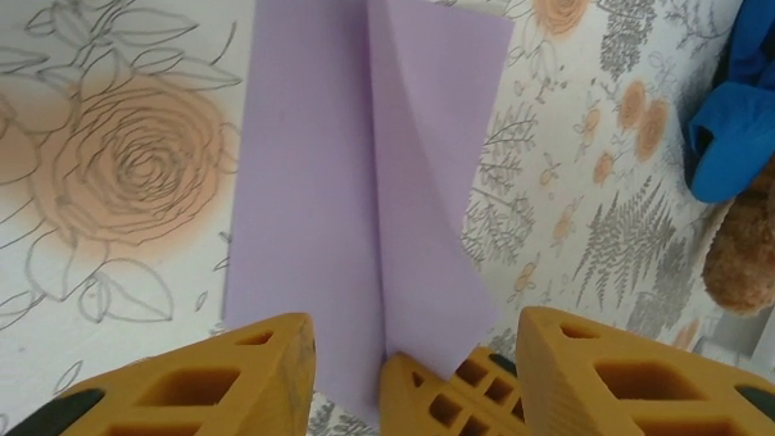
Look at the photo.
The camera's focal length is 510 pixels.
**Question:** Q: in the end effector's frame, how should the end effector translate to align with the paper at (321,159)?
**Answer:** Shift it 2.8 centimeters left and 0.2 centimeters up.

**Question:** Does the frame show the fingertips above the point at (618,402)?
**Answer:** Yes.

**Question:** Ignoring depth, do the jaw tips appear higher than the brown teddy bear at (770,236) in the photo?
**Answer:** No.

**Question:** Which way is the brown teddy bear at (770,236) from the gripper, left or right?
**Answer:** Right!

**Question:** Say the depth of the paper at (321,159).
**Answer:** Close to 15.4 centimeters.

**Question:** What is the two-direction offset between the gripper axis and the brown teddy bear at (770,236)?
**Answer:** You'd move 30.2 centimeters right and 17.6 centimeters down.

